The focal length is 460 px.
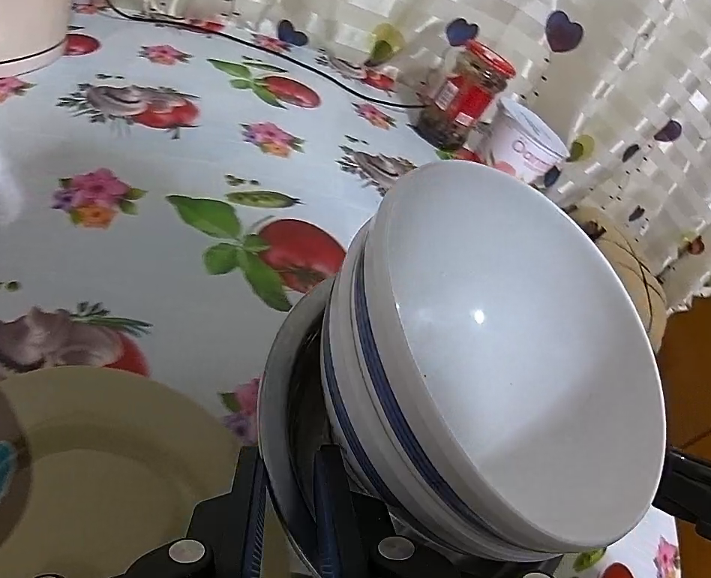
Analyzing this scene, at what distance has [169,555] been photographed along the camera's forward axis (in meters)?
0.066

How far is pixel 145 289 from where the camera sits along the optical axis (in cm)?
23.1

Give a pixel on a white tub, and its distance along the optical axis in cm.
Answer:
(529,148), 52.5 cm

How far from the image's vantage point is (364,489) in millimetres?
103

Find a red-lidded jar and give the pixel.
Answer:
(469, 95)

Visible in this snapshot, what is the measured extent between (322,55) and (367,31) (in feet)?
0.228

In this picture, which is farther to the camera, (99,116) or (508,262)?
(99,116)

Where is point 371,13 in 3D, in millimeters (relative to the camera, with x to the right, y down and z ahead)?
(34, -360, 527)

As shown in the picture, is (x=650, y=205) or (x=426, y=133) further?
(x=650, y=205)

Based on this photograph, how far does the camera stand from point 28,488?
126 mm

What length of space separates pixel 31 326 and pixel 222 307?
104mm

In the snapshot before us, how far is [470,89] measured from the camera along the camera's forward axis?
0.482 meters

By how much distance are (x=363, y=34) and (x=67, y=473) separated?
23.51 inches

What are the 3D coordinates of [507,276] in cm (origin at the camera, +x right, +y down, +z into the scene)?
(5.2, -0.5, 15.1)

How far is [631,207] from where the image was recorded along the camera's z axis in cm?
86.6

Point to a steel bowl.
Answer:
(277, 410)

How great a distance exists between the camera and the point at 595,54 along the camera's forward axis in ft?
1.728

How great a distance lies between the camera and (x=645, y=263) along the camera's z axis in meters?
0.796

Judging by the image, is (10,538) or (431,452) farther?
(10,538)

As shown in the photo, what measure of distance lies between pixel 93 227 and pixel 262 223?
0.112 metres
